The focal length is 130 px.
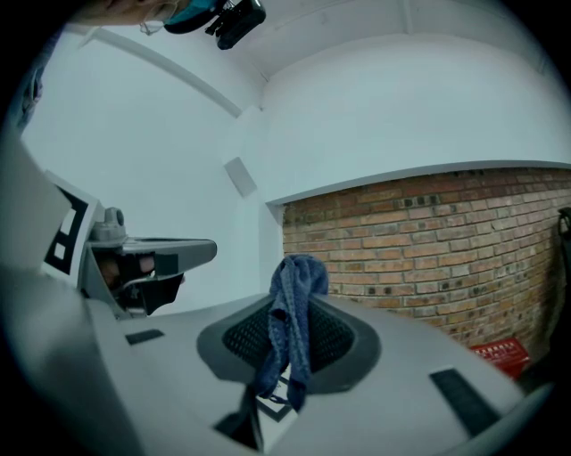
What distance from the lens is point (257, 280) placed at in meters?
0.681

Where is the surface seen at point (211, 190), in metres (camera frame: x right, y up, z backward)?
(-0.431, 0.211, -0.663)

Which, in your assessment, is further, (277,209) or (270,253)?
(277,209)

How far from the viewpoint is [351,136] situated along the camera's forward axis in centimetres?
55.1

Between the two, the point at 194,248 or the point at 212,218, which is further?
the point at 212,218

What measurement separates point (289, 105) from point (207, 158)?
2.379 ft

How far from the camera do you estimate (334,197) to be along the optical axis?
28.89 inches

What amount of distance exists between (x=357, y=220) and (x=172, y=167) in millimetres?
948

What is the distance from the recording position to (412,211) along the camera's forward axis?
1.669 ft

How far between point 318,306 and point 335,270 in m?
0.654

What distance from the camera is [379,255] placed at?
0.572 meters

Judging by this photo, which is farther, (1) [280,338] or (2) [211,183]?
(2) [211,183]

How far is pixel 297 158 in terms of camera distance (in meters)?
0.703

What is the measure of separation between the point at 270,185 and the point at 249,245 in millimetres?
376

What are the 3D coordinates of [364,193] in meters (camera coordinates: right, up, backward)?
(0.390, 0.183, -0.645)

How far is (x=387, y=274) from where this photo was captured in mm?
537

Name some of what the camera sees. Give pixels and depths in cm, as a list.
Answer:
- blue cloth [292,332]: 8.3 cm

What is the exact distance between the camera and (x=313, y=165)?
0.647 meters
